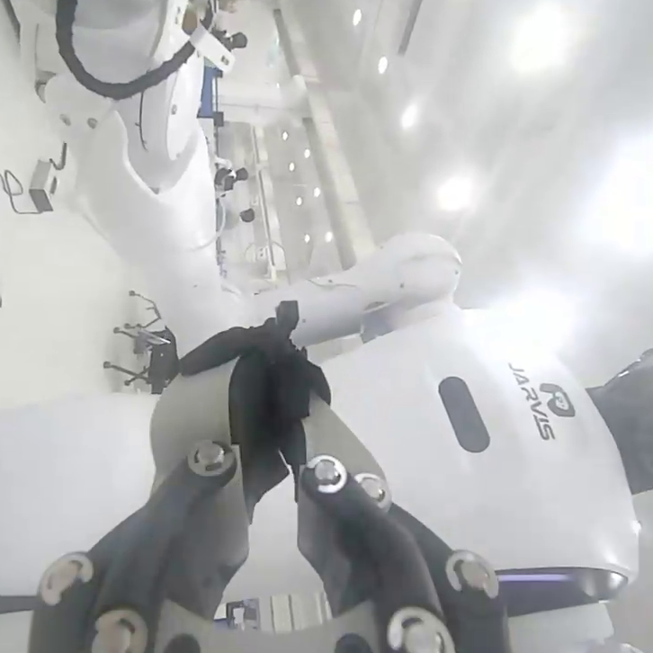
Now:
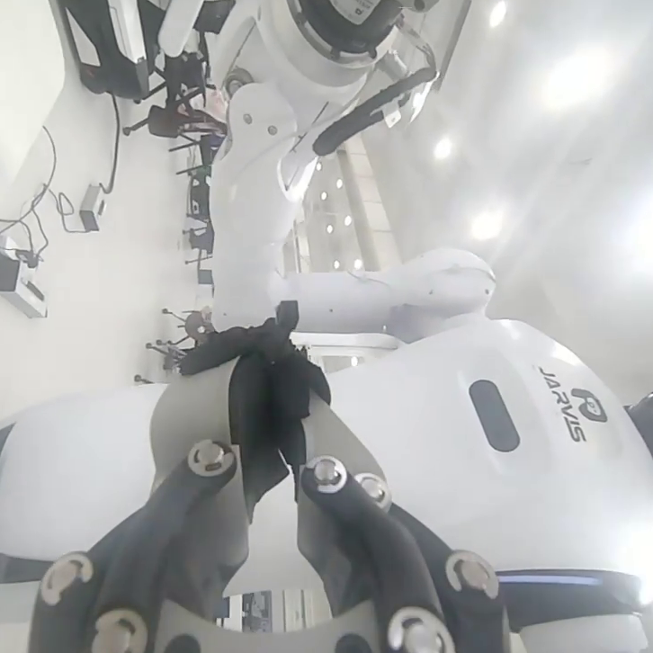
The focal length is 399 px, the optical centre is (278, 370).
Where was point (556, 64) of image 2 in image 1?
[519, 26]
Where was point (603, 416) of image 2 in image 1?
[570, 411]
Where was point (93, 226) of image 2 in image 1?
[46, 206]
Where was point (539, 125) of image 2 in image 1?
[503, 91]
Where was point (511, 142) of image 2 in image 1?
[476, 109]
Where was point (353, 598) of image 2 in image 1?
on the gripper
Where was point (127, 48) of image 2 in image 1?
hidden
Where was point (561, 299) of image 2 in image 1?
[526, 267]
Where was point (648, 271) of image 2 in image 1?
[607, 237]
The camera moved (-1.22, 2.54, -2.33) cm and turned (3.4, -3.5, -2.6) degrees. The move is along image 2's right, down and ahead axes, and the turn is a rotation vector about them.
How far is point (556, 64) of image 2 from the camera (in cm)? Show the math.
In image 1: (519, 26)
Lens distortion: small
Without the rotation = (519, 26) rotated by (-3.4, 3.5, 2.6) degrees = (556, 64)
Parallax in x = 556 - 556 = 0 px, too small to triangulate
Estimated depth ≈ 373.3 cm
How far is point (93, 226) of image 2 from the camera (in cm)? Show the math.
In image 1: (46, 206)
Lens distortion: small
Without the rotation = (46, 206) rotated by (-3.4, 3.5, 2.6) degrees = (89, 229)
Parallax in x = 89 - 93 = -4 px, too small to triangulate
Estimated depth ≈ 230.0 cm
